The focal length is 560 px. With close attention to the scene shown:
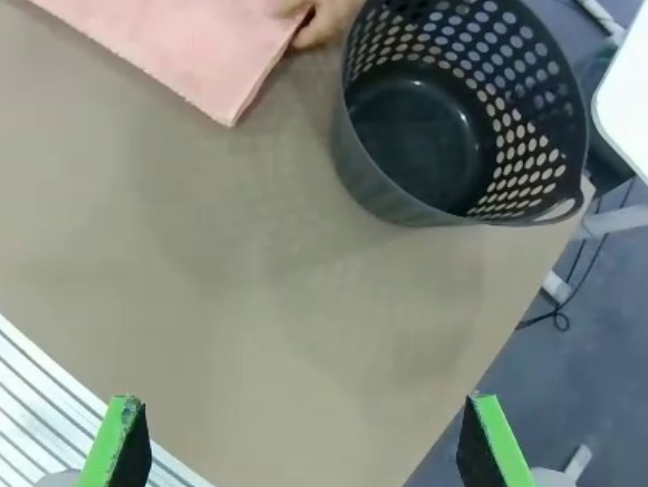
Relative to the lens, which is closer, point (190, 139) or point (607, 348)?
point (190, 139)

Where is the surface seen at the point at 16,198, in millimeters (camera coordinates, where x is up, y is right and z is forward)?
(55, -359, 588)

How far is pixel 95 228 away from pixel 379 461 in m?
0.430

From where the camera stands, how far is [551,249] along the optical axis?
2.290ft

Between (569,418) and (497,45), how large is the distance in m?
1.460

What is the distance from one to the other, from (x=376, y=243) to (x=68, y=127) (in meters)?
0.390

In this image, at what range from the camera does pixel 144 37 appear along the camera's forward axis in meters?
0.607

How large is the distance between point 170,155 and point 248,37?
16.2 centimetres

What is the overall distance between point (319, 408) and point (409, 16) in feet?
1.452

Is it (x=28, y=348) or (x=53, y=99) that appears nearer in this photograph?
(x=53, y=99)

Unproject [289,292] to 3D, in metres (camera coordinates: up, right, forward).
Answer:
(-0.056, -0.038, 0.632)

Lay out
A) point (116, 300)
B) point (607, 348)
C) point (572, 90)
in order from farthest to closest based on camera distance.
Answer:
1. point (607, 348)
2. point (116, 300)
3. point (572, 90)

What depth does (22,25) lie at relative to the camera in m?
0.609

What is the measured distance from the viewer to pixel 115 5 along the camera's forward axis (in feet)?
1.987

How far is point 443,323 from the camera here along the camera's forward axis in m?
0.660

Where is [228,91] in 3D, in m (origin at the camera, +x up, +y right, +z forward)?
(0.172, -0.106, 0.612)

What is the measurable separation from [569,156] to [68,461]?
2.439ft

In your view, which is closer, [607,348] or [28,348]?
[28,348]

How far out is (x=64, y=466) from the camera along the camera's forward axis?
0.694m

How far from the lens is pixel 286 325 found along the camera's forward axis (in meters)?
0.627

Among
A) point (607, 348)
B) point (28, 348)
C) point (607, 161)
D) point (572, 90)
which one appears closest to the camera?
point (572, 90)

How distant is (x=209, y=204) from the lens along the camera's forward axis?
0.627 meters

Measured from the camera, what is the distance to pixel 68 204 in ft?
1.964
